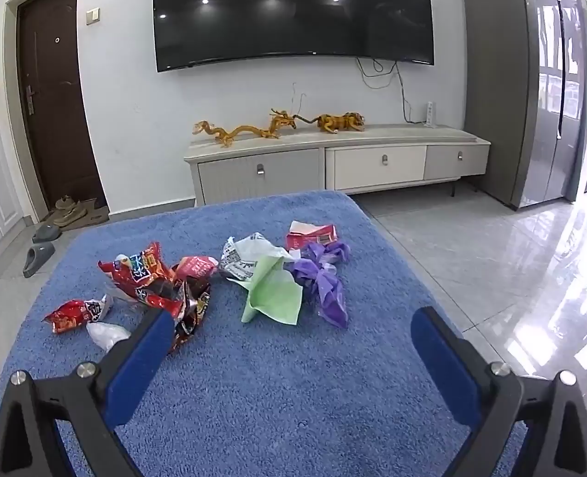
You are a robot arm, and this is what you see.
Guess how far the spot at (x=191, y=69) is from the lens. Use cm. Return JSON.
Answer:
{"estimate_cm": 119.0}
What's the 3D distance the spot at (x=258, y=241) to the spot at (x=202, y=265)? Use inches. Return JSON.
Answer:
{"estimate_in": 3.1}
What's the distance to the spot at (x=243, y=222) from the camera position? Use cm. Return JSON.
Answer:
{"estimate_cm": 49.0}
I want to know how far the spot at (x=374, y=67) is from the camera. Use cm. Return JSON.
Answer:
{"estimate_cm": 138.6}
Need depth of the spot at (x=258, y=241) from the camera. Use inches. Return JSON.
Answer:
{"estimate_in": 14.3}
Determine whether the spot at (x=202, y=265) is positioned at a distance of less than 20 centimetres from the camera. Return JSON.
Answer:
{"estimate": false}
